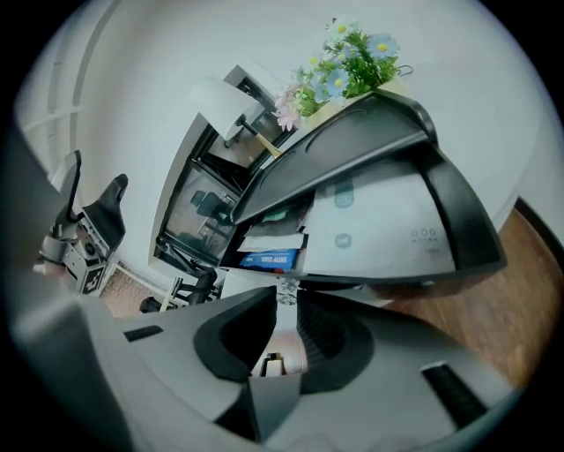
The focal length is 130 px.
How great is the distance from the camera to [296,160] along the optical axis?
0.520 feet

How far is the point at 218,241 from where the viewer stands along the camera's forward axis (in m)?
2.146

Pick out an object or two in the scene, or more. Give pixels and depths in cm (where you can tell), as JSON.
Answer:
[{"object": "blue packet", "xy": [271, 260], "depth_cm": 13.6}, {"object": "white packet", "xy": [379, 222]}]

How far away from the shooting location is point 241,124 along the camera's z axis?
34.4 centimetres

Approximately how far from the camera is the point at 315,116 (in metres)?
0.287

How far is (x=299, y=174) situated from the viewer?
128 millimetres

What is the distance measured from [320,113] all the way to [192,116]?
3.195 ft

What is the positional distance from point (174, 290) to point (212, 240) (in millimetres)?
989

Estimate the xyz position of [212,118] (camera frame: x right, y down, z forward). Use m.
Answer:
(-0.201, -0.297, 0.290)

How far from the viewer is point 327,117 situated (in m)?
0.280

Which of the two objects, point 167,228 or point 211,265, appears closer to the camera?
point 167,228

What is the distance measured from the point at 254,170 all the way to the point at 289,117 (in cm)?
158.8

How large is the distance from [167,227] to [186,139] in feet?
5.404

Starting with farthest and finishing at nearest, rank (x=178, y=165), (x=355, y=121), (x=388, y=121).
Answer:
(x=178, y=165)
(x=355, y=121)
(x=388, y=121)

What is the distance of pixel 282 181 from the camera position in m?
0.152

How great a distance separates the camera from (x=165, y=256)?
2200 mm

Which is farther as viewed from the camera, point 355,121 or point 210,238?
point 210,238

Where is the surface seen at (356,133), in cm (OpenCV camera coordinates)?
(6.0, -7.5, 8.9)
